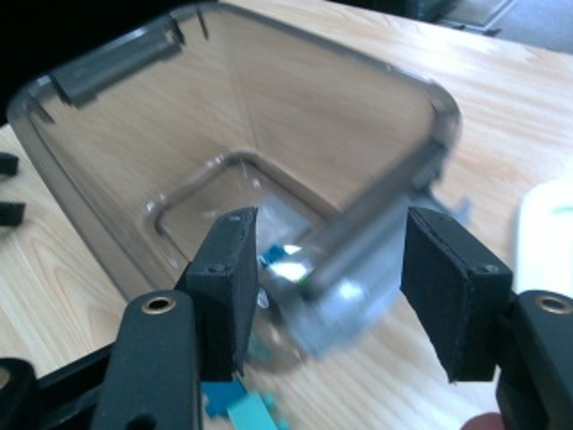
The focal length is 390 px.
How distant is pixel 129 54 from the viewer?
0.948 ft

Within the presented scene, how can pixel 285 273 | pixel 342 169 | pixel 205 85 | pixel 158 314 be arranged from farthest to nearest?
1. pixel 205 85
2. pixel 342 169
3. pixel 285 273
4. pixel 158 314

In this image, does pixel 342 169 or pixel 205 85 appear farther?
pixel 205 85

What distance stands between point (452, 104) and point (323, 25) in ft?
1.274

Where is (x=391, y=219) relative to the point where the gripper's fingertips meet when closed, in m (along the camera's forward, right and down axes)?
(0.051, 0.031, -0.005)

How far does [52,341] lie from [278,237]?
0.178m

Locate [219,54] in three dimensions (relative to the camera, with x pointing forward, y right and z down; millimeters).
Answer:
(314, -54, -129)

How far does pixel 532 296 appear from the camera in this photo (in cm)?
6.6

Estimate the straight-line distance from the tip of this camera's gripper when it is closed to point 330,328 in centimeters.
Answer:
4.9

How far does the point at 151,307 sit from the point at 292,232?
0.237 metres

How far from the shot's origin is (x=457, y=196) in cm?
29.7

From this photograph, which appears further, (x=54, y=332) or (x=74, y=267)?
(x=74, y=267)

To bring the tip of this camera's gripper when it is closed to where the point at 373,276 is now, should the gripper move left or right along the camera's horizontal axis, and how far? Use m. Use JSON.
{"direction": "right", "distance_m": 0.022}

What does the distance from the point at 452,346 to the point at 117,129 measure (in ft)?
0.972

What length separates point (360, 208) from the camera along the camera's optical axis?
14.6 centimetres

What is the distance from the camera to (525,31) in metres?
1.526

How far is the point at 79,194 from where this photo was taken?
17.7cm

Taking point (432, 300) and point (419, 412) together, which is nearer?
point (432, 300)

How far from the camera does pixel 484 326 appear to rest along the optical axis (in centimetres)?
6.9

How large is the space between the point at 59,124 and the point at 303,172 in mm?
184

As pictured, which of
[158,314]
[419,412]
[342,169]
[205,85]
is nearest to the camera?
[158,314]

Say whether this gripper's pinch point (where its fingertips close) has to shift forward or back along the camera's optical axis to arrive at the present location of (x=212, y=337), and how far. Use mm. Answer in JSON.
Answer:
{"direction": "back", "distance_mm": 39}

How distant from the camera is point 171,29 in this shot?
0.296 meters

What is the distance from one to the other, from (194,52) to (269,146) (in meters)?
0.101

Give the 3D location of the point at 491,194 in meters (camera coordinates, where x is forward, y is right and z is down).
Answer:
(0.292, 0.157, -0.016)

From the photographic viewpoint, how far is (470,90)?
37.2 cm

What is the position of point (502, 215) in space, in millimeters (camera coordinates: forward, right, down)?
(278, 158, 1)
